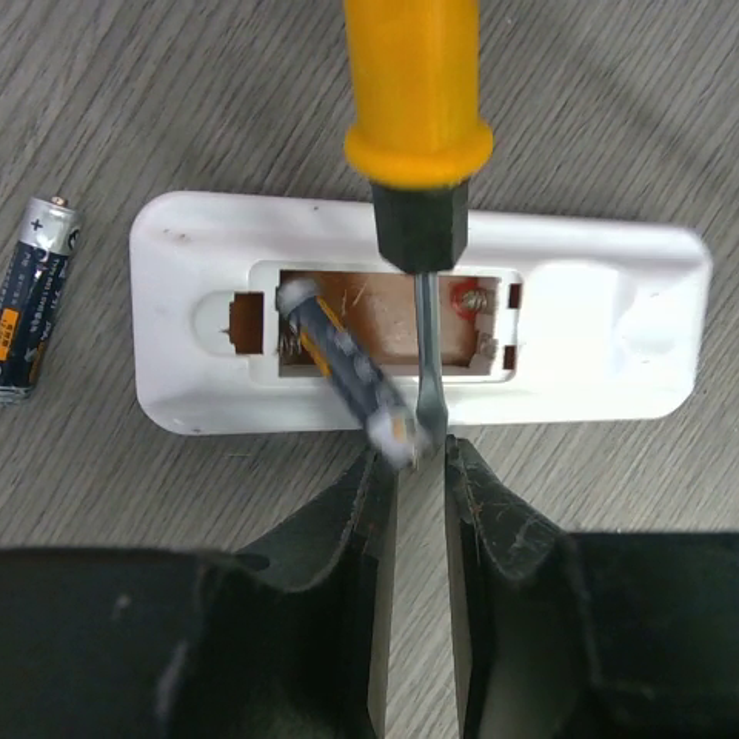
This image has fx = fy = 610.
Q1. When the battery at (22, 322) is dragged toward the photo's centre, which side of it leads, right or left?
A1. right

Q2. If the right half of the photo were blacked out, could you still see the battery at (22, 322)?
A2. yes

